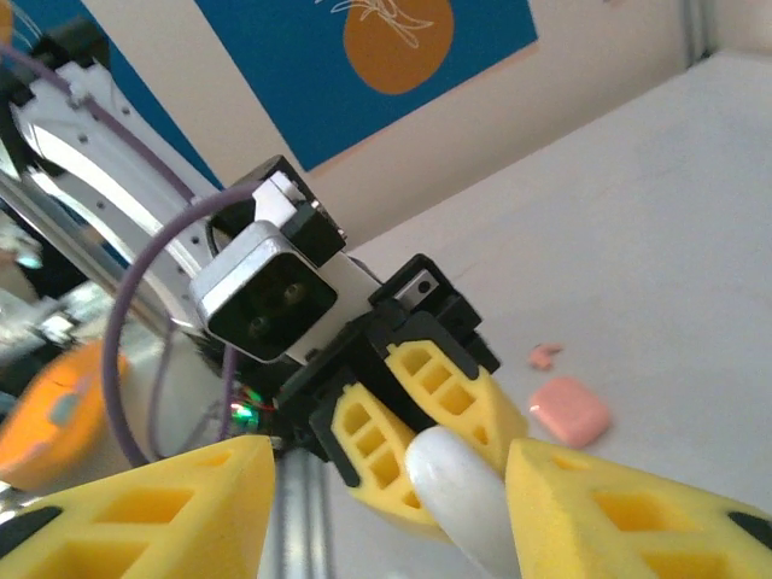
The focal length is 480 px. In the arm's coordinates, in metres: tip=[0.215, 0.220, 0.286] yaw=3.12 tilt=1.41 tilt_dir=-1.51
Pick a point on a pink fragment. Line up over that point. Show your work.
Pink fragment: at (563, 404)
Spot straight below the gripper: (478, 566)
Gap right in the image ≈ 0.032 m
Gap up in the image ≈ 0.191 m
Image right, in the arm's axes = (cos(yaw), sin(yaw)) = (cos(3.12), sin(3.12)) = (-1.000, 0.022)
Image up, in the arm's axes = (-sin(yaw), cos(yaw)) = (-0.022, -1.000)
Move = gap right × image right + gap up × image up = 0.032 × (-1.000, 0.022) + 0.191 × (-0.022, -1.000) = (-0.036, -0.190) m
Target = tip + move = (0.215, 0.220) + (-0.036, -0.190) = (0.179, 0.030) m
Length of the move = √((-0.036)² + (-0.190)²) = 0.193 m
Already lined up (within 0.02 m)? 0.193 ≥ 0.02, so no
